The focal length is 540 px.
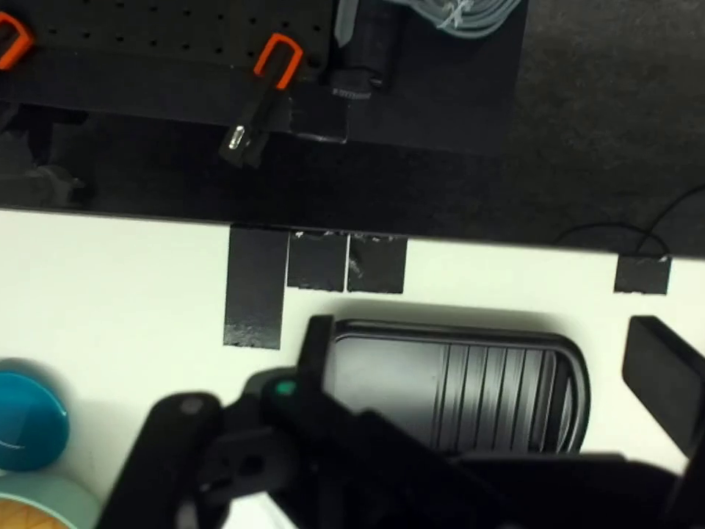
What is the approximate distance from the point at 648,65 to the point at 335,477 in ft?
4.455

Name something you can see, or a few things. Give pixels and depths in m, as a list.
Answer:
- ridged tray (407, 381): 0.480 m
- bowl (66, 494): 0.452 m

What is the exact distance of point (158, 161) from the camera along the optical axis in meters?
1.198

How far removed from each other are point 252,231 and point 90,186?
90.2cm

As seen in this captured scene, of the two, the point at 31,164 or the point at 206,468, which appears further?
the point at 31,164

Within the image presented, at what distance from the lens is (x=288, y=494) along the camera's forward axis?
0.372ft

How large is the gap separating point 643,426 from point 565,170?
831mm

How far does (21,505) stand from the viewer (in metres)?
0.437

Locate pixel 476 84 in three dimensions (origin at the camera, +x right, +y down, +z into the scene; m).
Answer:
(0.105, -0.153, 0.455)

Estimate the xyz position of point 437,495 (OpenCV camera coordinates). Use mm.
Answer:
(12, 33, 77)

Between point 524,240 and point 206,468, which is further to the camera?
point 524,240

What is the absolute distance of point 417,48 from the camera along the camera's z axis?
44.9 centimetres

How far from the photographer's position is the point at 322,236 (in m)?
0.468

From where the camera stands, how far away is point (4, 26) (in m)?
0.430

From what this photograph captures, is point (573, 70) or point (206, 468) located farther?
point (573, 70)

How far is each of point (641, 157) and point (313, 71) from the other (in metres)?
1.042

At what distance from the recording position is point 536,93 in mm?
1184

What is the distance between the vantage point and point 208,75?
451mm
